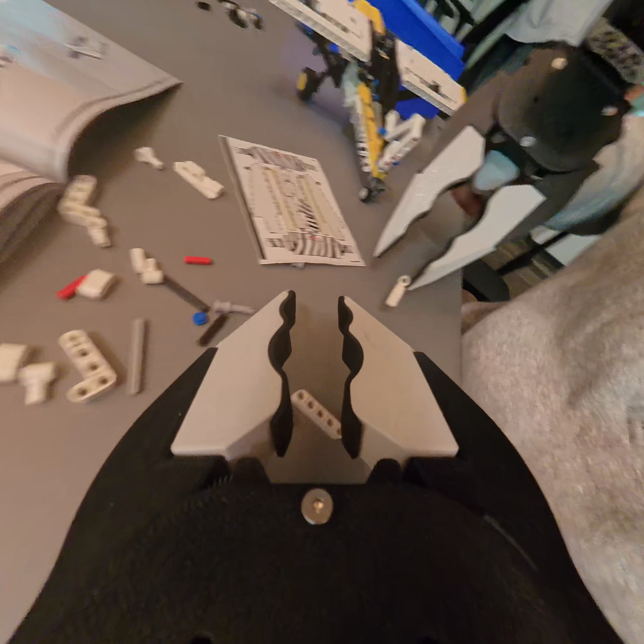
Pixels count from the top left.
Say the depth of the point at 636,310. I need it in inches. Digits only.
7.7

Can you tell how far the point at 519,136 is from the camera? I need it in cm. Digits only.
17.1

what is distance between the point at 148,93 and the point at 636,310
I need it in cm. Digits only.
39.3

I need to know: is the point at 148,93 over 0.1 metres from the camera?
Yes.

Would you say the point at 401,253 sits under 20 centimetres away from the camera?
No.

